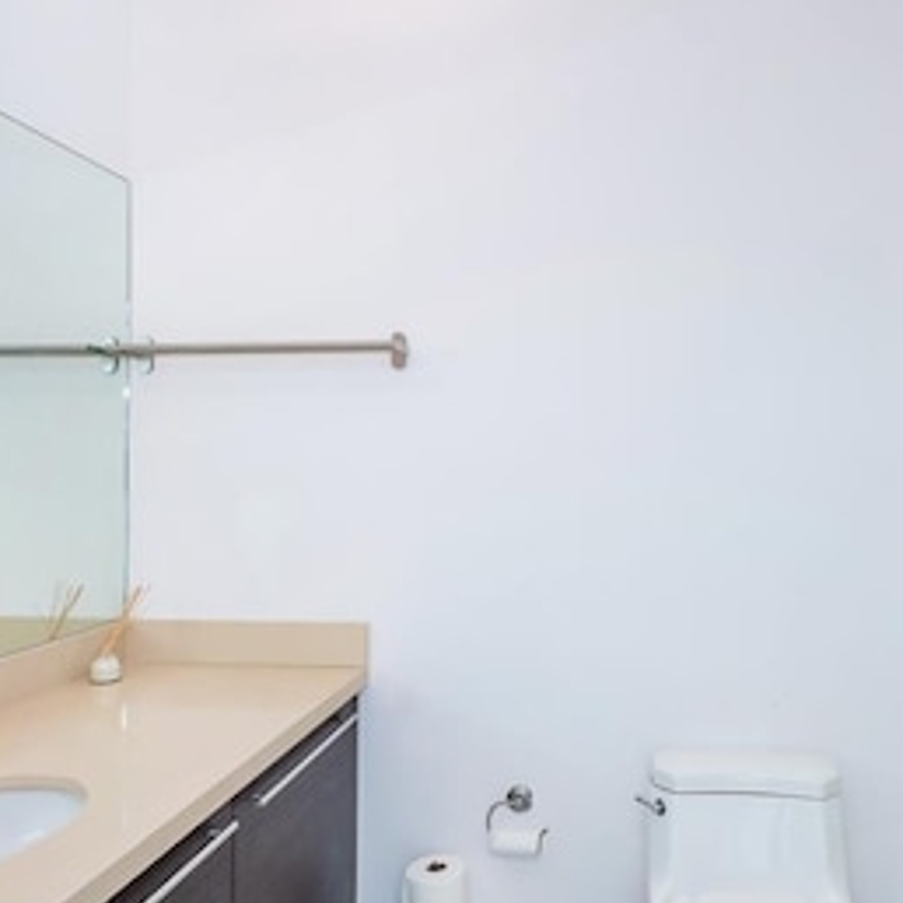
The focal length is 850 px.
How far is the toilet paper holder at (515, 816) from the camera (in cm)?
190.0
